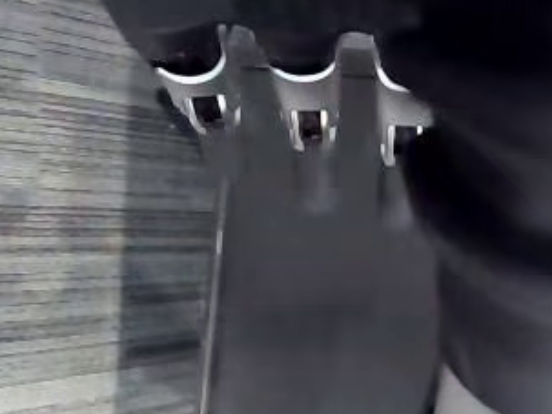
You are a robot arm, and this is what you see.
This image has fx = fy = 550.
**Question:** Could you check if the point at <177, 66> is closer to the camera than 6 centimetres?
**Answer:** no

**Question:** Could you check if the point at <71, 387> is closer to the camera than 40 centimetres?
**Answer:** no

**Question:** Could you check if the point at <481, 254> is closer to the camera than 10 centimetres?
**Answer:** yes

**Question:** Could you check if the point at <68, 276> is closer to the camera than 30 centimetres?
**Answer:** no

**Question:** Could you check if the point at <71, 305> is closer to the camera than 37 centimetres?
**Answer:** no

